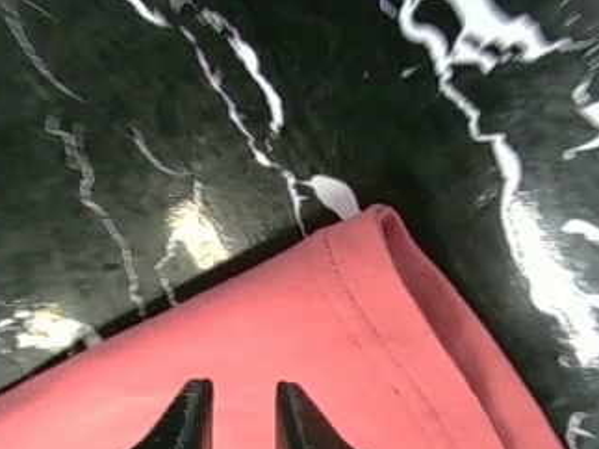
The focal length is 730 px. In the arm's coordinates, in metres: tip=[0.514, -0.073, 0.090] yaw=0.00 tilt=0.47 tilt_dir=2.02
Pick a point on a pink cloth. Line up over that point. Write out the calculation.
Pink cloth: pixel (347, 316)
Going straight down, the gripper lands at: (294, 272)
Offset right in the image ≈ 0.015 m
Offset up in the image ≈ -0.012 m
Image right, in the arm's axes = (cos(yaw), sin(yaw)) = (cos(0.00), sin(0.00)) = (1.000, 0.000)
Image up, in the arm's axes = (-sin(yaw), cos(yaw)) = (0.000, 1.000)
Move = offset right · image right + offset up · image up = 0.015 · (1.000, 0.000) + (-0.012) · (0.000, 1.000) = (0.015, -0.012) m
New position = tip + move = (0.514, -0.073) + (0.015, -0.012) = (0.529, -0.085) m
Distance to move = √(0.015² + (-0.012)²) = 0.019 m
Lined up already (within 0.02 m)? 0.019 < 0.02, so yes
